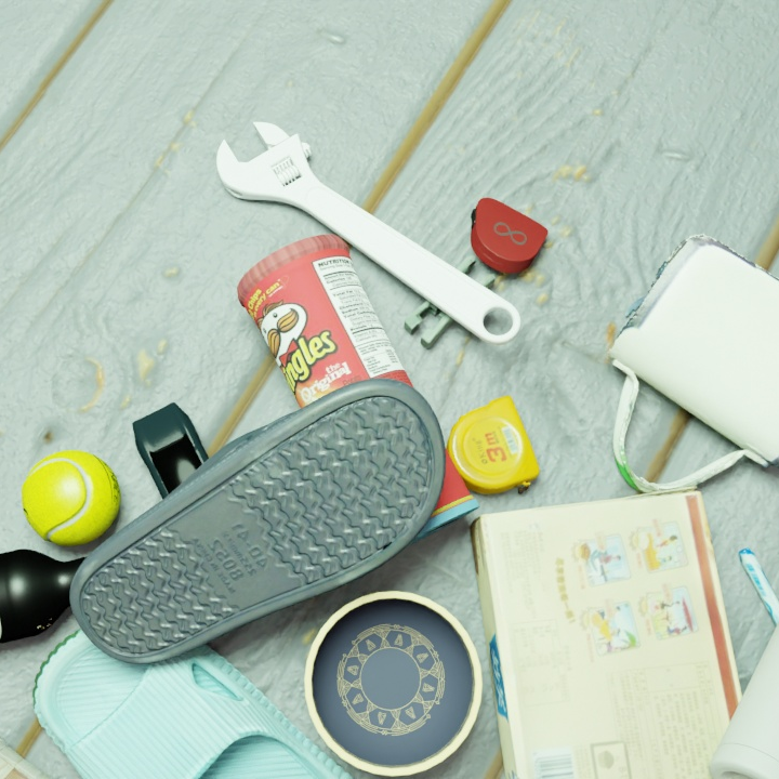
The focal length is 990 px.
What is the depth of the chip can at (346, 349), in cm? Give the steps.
Edges: (281, 247), (426, 535)
Real size across the view ≈ 22.4 cm
Apparent size = √((426 − 281)² + (535 − 247)²) = 322 px
Distance = focal length × real size / apparent size = 990 × 22.4 / 322 = 68.9 cm
